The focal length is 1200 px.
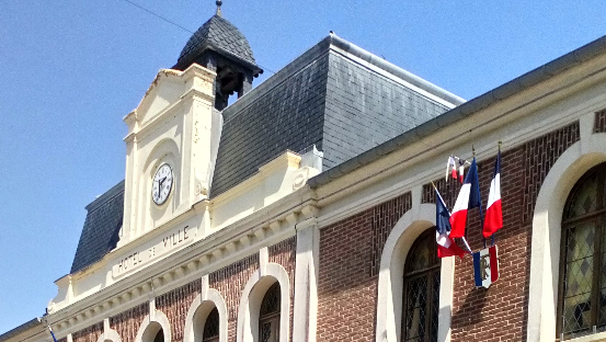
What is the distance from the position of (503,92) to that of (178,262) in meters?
9.01

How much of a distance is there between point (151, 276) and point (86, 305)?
3144 millimetres

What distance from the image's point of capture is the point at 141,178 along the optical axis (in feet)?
82.2

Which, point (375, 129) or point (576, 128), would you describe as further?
point (375, 129)

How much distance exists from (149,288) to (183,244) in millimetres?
1485

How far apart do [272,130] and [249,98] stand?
1844mm

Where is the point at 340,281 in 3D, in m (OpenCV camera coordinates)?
(0.57, 1.68, 18.34)

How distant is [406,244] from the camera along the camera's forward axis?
56.9 ft

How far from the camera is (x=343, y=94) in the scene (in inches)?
823

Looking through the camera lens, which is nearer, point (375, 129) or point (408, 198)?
point (408, 198)

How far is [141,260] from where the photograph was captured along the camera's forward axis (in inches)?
950

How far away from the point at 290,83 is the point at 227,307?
4.23 m

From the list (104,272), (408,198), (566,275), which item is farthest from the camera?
(104,272)

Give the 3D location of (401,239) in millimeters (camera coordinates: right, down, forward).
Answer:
(1411, 980, 17219)

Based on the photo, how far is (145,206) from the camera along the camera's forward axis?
24827mm

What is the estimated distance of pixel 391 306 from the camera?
56.3 ft

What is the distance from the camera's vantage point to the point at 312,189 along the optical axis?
19.1 m

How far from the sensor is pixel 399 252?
17343 millimetres

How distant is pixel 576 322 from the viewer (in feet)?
47.0

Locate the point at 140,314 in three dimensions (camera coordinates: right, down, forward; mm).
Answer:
(-3218, 2838, 23800)

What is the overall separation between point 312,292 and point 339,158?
8.17ft

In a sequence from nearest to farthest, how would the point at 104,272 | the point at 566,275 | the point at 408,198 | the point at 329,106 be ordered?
the point at 566,275 < the point at 408,198 < the point at 329,106 < the point at 104,272
